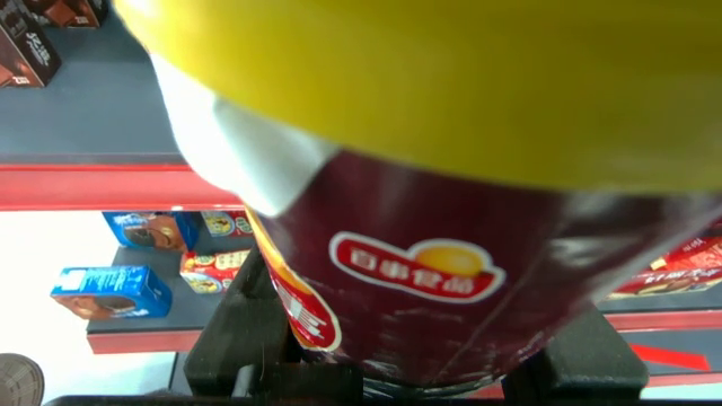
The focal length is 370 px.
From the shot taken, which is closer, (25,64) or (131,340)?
(25,64)

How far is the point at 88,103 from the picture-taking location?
31.7 cm

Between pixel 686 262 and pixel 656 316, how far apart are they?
0.12 meters

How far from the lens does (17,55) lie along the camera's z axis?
0.30 meters

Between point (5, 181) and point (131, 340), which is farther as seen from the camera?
point (131, 340)

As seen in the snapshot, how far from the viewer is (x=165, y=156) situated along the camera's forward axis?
0.29 metres

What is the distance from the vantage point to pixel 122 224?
1.997 ft

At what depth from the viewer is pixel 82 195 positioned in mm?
285

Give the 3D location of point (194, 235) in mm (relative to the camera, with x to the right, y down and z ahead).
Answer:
(-289, 49, 627)

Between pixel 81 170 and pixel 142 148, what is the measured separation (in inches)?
1.76

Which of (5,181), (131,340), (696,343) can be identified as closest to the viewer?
(5,181)

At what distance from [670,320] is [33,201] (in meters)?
0.93

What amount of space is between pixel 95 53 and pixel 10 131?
0.365 feet

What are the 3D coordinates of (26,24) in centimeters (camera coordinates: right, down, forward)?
(-28.4, -15.3, 30.7)

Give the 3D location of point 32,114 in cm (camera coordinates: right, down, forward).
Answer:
(-27.9, -7.7, 30.6)

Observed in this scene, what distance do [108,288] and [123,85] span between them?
0.36m

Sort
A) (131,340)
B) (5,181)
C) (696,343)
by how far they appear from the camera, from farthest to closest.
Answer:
(696,343) → (131,340) → (5,181)

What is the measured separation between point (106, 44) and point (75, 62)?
3.5 centimetres

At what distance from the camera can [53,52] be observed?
1.102 ft

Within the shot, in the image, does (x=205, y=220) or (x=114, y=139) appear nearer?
(x=114, y=139)

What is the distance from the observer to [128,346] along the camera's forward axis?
60.5 cm

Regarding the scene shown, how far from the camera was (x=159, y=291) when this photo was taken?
0.59 metres

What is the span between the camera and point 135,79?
1.113ft
